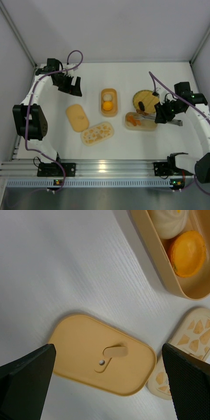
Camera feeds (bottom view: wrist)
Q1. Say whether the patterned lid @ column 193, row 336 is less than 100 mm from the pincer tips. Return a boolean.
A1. False

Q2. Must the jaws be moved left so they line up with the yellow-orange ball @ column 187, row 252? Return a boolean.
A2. False

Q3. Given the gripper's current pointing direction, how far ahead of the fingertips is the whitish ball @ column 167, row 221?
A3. 17.2 cm

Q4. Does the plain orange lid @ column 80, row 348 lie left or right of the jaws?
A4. Left

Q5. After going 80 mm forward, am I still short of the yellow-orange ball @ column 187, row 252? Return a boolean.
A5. True

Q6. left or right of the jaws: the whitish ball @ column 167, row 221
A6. Right

